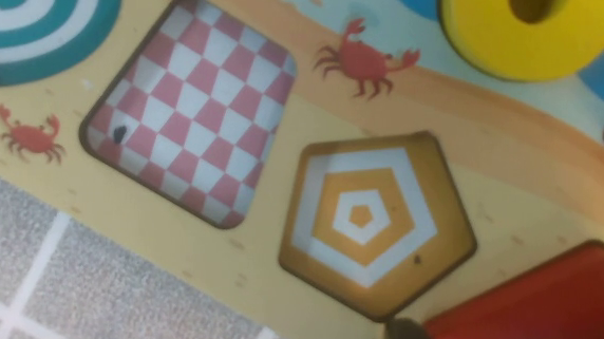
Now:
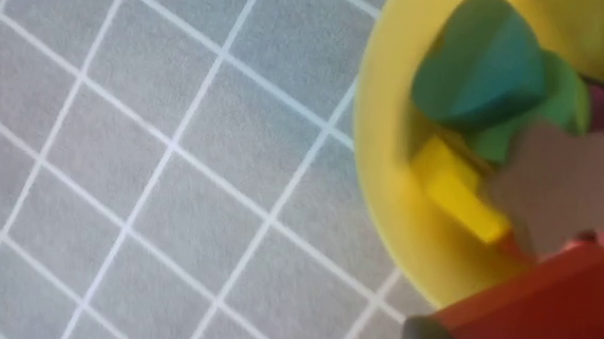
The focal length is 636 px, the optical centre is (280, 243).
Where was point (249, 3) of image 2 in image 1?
out of view
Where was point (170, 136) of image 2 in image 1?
out of view
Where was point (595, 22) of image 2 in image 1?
out of view
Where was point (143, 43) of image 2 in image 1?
out of view
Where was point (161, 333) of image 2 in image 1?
out of view
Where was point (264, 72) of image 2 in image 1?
out of view
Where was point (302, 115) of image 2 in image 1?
out of view
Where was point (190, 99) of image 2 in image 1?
out of view
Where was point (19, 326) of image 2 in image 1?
out of view
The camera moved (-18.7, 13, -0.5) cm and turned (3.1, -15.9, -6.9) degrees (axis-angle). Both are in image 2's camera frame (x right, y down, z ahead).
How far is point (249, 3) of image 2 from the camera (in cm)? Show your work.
Same point in image 1: out of view, so can't triangulate
Estimated depth ≈ 22.5 cm
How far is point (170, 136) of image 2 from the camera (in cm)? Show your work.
Same point in image 1: out of view, so can't triangulate
Estimated depth ≈ 24.3 cm
